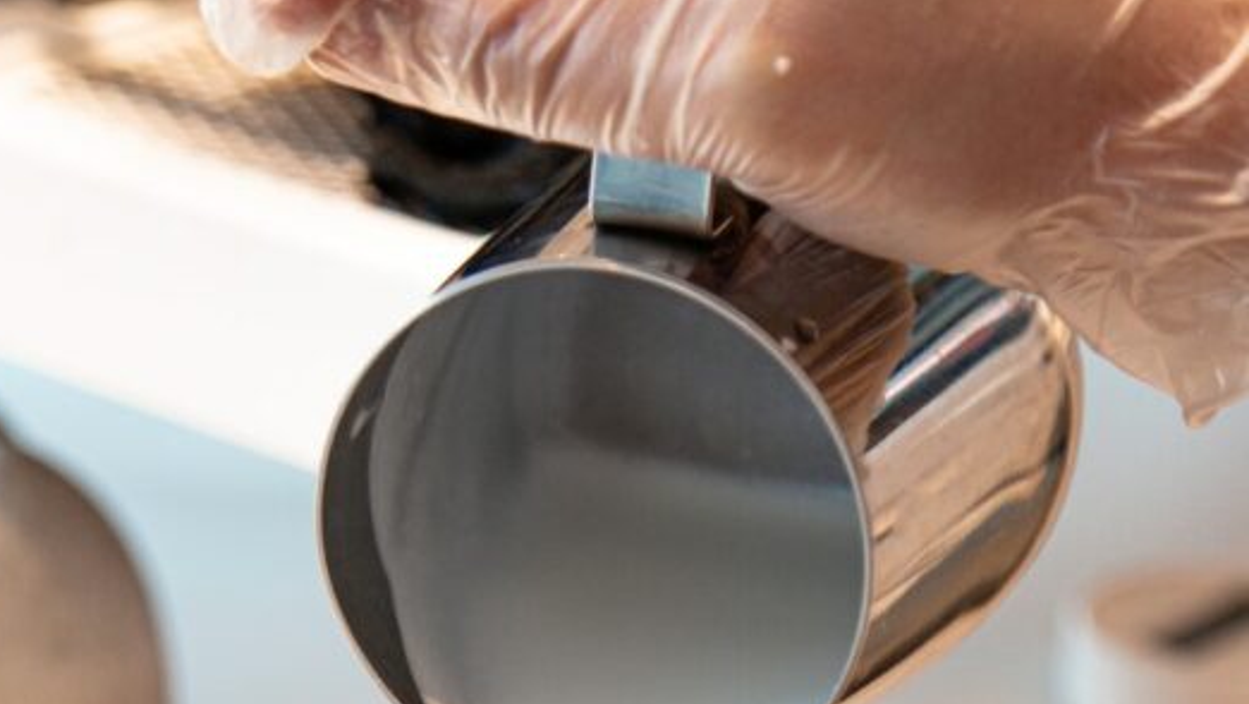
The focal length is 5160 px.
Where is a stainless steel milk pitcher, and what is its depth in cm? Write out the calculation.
Pixel: (716, 403)
Edge pixels: (336, 439), (1068, 446)
Apparent size = √((1068 − 336)² + (446 − 439)²) = 732 px
Real size ≈ 10.7 cm
Distance from the camera = focal length × real size / apparent size = 5160 × 10.7 / 732 = 75.4 cm
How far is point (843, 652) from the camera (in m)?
0.76
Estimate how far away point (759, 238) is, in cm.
72.4
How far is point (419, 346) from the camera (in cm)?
75.8
